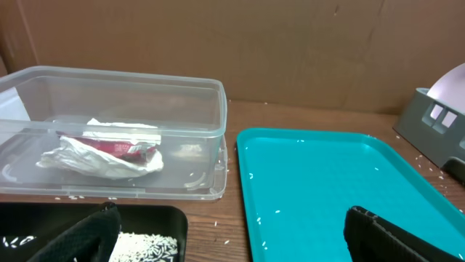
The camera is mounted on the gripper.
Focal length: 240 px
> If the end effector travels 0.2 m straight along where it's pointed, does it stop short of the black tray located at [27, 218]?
no
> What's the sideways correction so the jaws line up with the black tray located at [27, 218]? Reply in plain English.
The side offset from the fingertips to the black tray located at [27, 218] works out to 0.208 m left.
